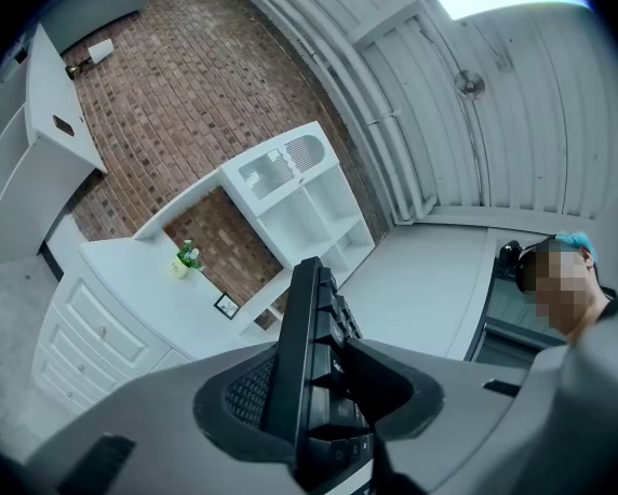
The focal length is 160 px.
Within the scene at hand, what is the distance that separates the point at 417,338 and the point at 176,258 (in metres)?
1.427

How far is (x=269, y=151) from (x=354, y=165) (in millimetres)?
1037

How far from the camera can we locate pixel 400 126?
52.65 inches

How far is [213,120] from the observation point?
88.4 cm

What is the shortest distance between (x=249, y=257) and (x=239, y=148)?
2.519ft

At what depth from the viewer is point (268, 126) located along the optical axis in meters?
1.084

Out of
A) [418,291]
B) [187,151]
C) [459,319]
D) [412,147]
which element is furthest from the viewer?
[412,147]

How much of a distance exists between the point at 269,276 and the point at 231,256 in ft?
1.022

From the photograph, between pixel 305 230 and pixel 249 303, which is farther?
pixel 305 230

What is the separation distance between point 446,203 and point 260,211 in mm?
1887

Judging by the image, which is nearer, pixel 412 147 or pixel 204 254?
pixel 204 254

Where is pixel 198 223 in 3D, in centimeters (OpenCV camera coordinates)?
(-70.0, -16.2, 92.9)

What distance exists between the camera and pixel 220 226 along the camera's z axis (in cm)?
100.1

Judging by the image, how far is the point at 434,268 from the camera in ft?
3.674

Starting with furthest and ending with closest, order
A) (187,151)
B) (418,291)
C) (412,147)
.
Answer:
(412,147) → (418,291) → (187,151)

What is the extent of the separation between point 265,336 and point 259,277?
1.495ft

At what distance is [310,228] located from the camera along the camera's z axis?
118.2 centimetres

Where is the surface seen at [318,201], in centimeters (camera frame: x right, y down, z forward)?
(7.0, -35.8, 124.8)

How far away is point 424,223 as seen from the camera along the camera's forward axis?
1.659 m

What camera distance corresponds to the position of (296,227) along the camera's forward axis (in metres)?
1.184

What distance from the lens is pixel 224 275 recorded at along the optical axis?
103.4 centimetres

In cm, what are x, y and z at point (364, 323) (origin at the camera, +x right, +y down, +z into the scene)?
(40.1, 54.9, 106.4)

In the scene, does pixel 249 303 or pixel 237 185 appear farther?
pixel 249 303
